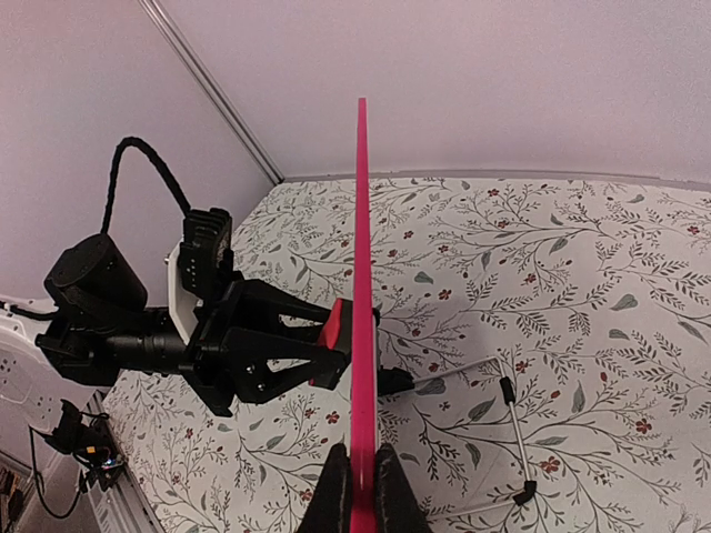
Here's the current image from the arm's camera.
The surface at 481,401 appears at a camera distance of 34 centimeters.
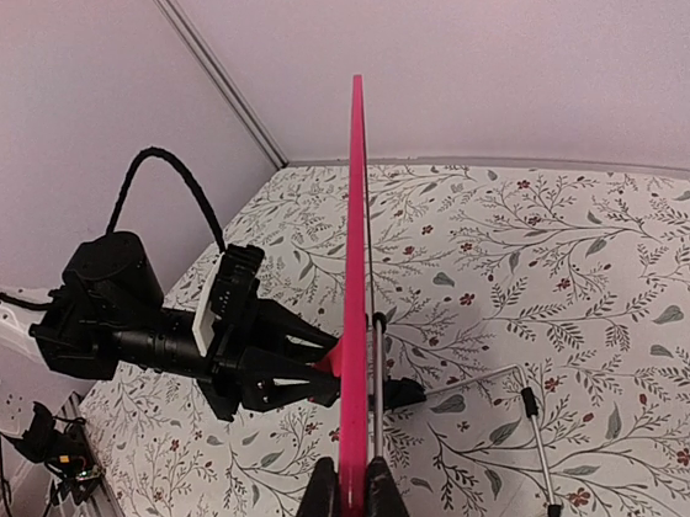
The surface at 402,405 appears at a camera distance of 39 centimeters.
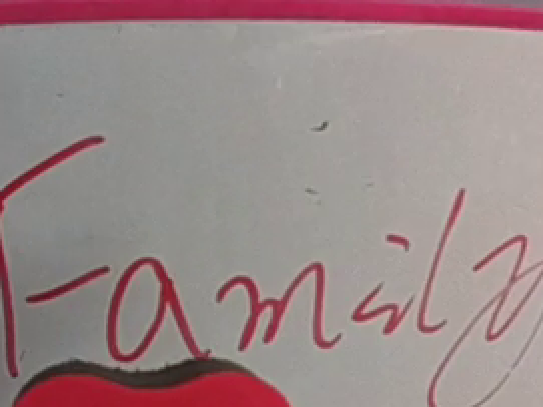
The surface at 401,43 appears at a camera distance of 15 centimeters.
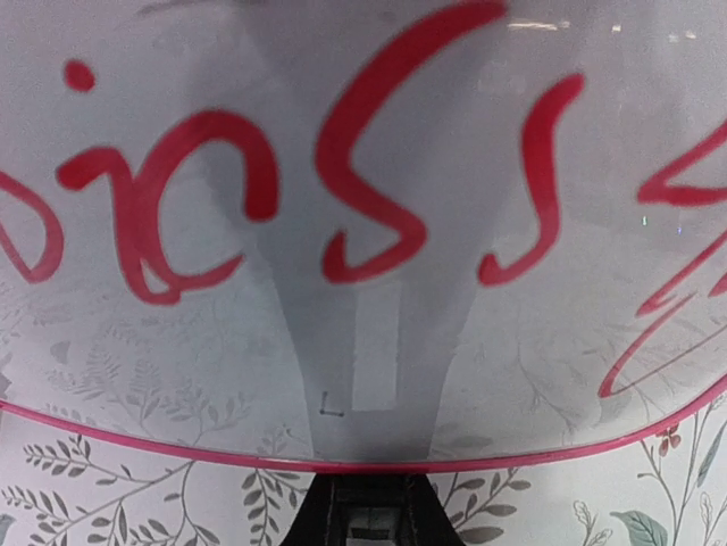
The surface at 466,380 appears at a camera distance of 7 centimeters.
